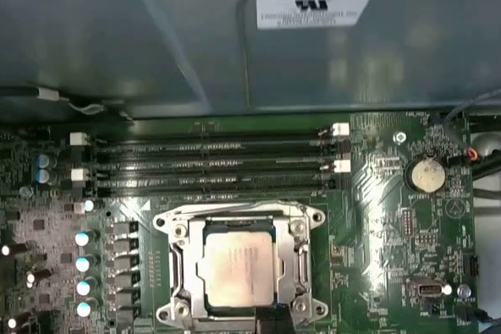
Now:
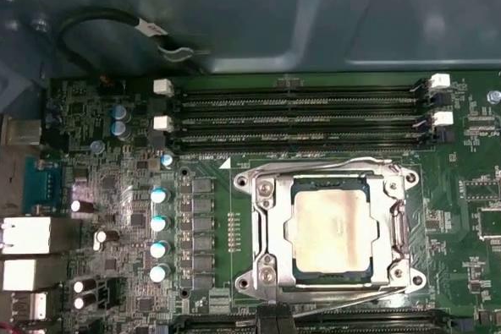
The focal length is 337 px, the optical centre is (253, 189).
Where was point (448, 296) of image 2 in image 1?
[349, 323]
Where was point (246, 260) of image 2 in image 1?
[165, 294]
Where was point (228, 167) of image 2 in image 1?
[148, 208]
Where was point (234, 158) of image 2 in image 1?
[154, 200]
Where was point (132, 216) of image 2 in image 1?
[62, 254]
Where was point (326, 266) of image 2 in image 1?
[235, 301]
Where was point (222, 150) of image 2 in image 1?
[142, 193]
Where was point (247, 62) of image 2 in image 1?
[163, 108]
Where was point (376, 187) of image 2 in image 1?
[281, 228]
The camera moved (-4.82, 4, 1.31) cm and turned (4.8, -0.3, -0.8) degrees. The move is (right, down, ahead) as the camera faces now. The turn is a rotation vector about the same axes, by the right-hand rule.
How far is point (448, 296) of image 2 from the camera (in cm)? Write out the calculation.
In image 1: (349, 323)
Lens distortion: small
Without the rotation = (349, 323) rotated by (-4.8, 0.3, 0.8) degrees = (352, 359)
Parallax in x = 352 - 448 = -96 px
Pixels from centre = 352 - 253 = 99 px
Depth = (focal length · move right - pixels from centre · move ahead) / parallax = (337 · (-4.82) - 99 · 1.31) / (-96) = (-1624.34 - 129.69) / (-96) = -1754.03 / (-96) = 18.3 cm
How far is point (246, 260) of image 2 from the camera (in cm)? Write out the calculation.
In image 1: (165, 294)
Lens distortion: small
Without the rotation = (165, 294) rotated by (-4.8, 0.3, 0.8) degrees = (163, 324)
Parallax in x = 163 - 246 = -83 px
Pixels from centre = 163 - 253 = -90 px
Depth = (focal length · move right - pixels from centre · move ahead) / parallax = (337 · (-4.82) - (-90) · 1.31) / (-83) = (-1624.34 - (-117.9)) / (-83) = -1506.44 / (-83) = 18.1 cm
